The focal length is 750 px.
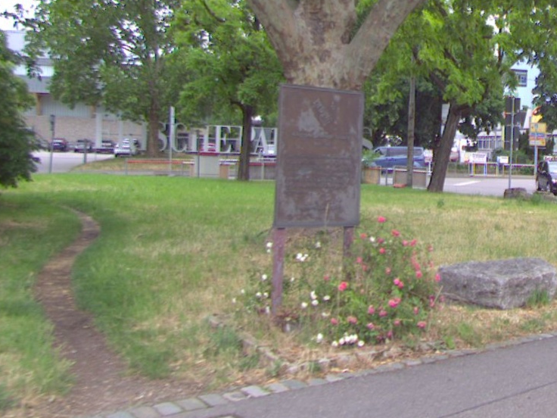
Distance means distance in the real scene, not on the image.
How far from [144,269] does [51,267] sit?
67.2 inches

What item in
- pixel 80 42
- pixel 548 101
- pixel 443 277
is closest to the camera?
pixel 443 277

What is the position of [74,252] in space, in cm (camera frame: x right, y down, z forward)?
(-259, 54, 1075)

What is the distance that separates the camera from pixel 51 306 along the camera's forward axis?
742 centimetres

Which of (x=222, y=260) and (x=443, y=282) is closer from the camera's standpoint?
(x=443, y=282)

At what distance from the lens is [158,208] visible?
19091 mm

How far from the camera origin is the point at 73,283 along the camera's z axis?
823 cm

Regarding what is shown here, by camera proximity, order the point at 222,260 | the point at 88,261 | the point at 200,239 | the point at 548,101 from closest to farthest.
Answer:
the point at 222,260 < the point at 88,261 < the point at 200,239 < the point at 548,101

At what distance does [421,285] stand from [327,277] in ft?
6.73

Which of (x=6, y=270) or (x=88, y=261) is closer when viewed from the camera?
(x=6, y=270)

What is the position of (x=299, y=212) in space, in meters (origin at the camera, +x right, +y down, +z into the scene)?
(0.17, 0.02, 5.70)

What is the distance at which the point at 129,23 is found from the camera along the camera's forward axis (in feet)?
203

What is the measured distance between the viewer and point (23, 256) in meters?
9.88

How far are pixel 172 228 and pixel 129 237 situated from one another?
1724mm

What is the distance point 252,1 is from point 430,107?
4843cm

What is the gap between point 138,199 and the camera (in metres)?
21.1

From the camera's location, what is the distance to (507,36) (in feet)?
79.9

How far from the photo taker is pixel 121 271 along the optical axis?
26.4ft

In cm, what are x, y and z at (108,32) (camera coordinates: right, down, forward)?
(-1159, -1208, 5617)

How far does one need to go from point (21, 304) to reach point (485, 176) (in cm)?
4366

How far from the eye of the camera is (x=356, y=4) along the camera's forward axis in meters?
9.82

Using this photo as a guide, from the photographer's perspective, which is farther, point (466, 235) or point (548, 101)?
point (548, 101)

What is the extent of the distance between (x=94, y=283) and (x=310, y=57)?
11.7 ft
